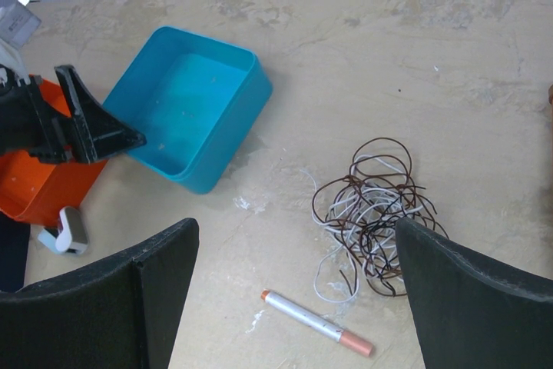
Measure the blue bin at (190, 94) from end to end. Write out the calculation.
Real size ≈ 19.6 cm
Edge pixels: (146, 164), (222, 42)
Size in pixels = sqrt((222 - 146)^2 + (164 - 42)^2) = 144 px
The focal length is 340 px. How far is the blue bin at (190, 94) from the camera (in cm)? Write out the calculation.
Depth = focal length * real size / size in pixels = 340 * 19.6 / 144 = 46.3 cm
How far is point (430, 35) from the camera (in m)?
0.416
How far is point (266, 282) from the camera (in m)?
0.368
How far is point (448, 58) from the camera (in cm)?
40.0
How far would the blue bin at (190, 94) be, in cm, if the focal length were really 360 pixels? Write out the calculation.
Depth = focal length * real size / size in pixels = 360 * 19.6 / 144 = 49.0 cm
